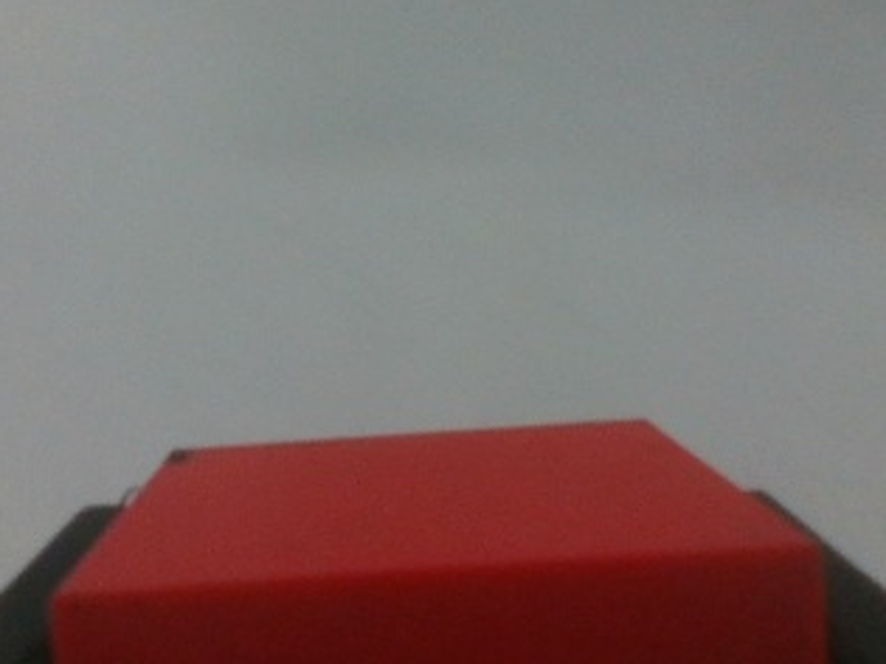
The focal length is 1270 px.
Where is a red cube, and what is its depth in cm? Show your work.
Position in the image: (513, 603)
Opposite edges: (54, 599), (822, 599)
Apparent span = 822 − 54 = 768 px
True span ≈ 5.7 cm
Depth = focal length × true span ÷ apparent span = 1270 × 5.7 ÷ 768 = 9.4 cm
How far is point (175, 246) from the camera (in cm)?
25.8
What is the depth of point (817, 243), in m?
0.276
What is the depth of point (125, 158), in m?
0.260
